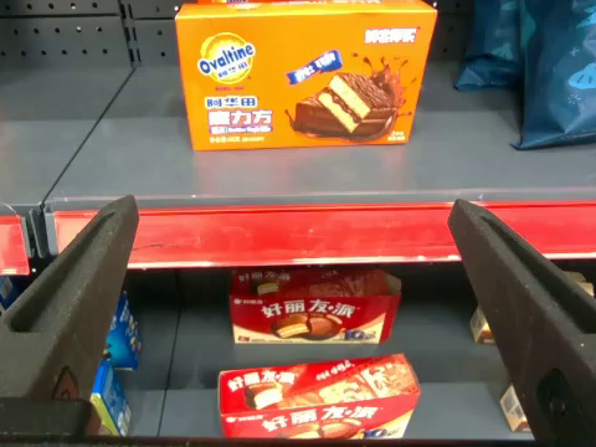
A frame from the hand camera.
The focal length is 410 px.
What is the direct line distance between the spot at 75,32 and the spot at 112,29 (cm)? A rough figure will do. 4
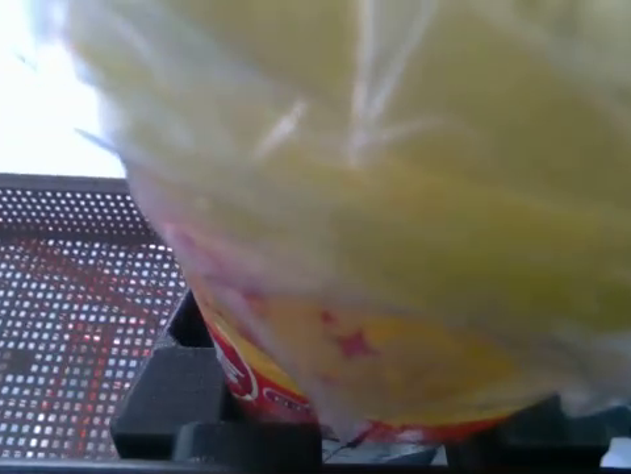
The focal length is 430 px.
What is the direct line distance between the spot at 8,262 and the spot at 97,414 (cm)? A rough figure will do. 19
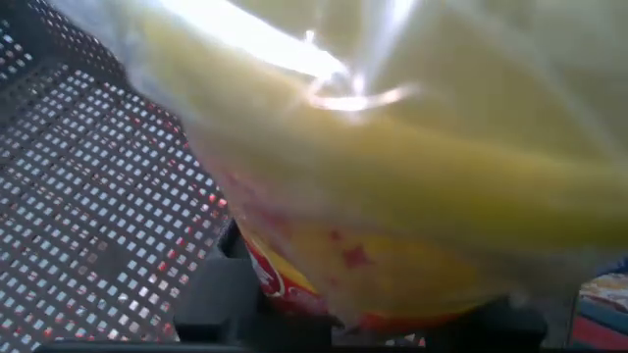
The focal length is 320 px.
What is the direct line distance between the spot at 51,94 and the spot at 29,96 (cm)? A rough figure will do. 2
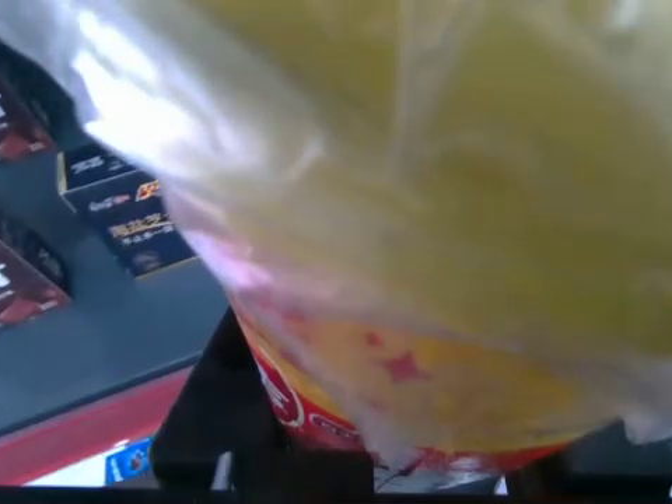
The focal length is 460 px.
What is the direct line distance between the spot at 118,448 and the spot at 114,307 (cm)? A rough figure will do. 10
